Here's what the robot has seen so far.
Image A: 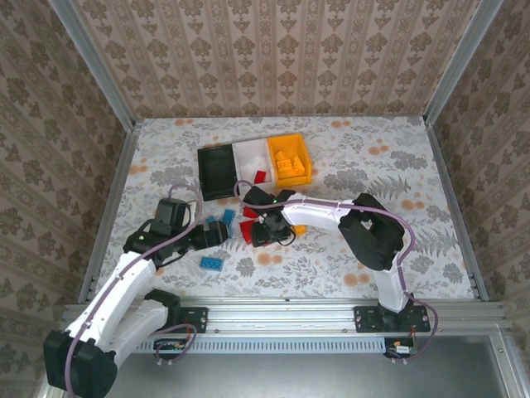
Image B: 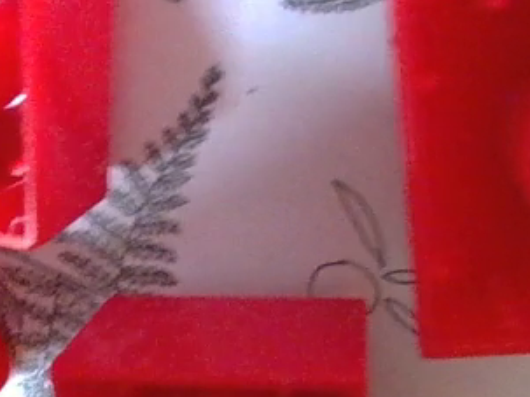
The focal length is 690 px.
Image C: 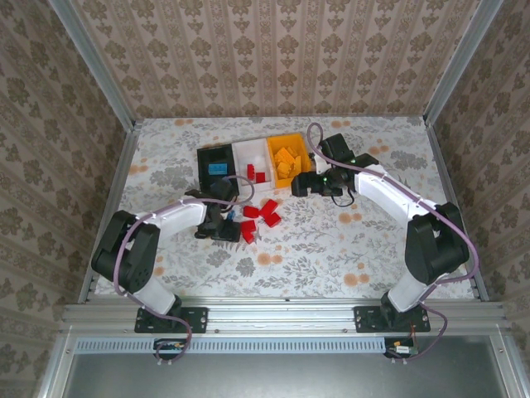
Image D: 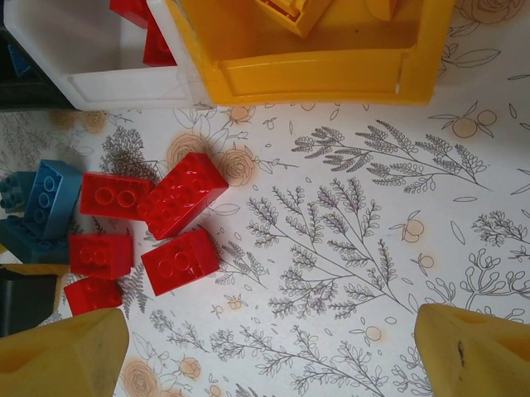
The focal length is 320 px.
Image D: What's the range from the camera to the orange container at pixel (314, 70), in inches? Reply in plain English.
I'd say 6.3 in.
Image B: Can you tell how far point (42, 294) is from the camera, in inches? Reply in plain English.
Its depth is about 3.6 in.
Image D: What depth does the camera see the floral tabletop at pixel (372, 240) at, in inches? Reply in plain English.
It's about 7.6 in away.
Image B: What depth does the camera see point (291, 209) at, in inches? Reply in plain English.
About 3.3 in.
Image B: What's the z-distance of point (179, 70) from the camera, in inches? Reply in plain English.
Depth: 3.2 in.
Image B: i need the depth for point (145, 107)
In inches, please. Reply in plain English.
About 3.2 in from the camera.
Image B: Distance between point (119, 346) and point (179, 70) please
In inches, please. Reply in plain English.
1.3 in or so.
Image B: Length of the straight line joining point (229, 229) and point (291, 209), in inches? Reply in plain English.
That's roughly 0.3 in.
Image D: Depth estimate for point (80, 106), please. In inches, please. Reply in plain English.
9.2 in from the camera.
